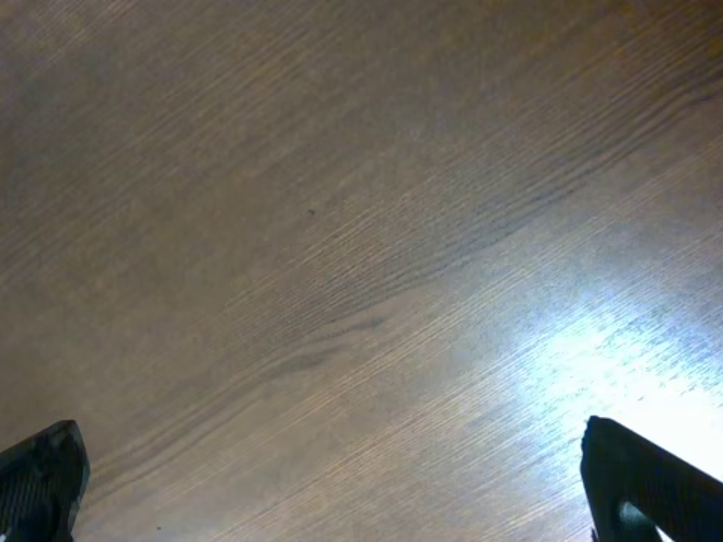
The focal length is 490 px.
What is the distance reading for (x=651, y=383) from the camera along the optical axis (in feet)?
1.203

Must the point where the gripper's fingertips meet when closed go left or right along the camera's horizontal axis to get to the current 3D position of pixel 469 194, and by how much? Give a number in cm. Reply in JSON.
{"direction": "right", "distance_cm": 8.2}

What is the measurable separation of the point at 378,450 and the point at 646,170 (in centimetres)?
27.2

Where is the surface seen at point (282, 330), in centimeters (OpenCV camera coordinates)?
(-5.7, 4.2, 34.6)

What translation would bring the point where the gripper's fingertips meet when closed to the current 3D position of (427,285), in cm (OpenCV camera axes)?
(5.4, -2.4, 25.4)

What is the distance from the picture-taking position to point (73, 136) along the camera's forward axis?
1.059ft

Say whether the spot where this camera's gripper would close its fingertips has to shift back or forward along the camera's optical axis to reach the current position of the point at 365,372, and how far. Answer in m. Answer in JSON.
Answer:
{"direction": "forward", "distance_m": 0.259}

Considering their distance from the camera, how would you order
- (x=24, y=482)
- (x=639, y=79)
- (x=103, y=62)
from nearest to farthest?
(x=24, y=482), (x=103, y=62), (x=639, y=79)

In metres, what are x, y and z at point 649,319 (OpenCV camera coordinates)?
(0.203, 0.035, 0.361)

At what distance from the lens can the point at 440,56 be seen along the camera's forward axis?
333 millimetres

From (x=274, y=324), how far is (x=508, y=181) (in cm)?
19.0

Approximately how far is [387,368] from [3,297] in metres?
0.283

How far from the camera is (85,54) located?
12.51 inches

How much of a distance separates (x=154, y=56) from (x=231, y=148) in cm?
8.1

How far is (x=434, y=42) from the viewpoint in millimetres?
331

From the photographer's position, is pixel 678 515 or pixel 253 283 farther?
pixel 253 283

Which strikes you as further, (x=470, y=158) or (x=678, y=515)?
(x=470, y=158)

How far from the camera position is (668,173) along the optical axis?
35.0cm

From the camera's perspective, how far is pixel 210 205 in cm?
33.4

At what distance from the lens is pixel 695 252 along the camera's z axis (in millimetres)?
358

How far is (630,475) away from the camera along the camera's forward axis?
0.084 metres

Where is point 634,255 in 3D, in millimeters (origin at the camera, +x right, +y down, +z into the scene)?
(190, -11, 355)

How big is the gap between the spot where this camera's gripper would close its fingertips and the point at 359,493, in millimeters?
299

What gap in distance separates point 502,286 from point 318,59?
20.2 cm

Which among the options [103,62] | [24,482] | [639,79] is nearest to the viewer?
[24,482]

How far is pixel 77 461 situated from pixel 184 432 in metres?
0.284

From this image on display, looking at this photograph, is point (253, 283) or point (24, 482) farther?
point (253, 283)
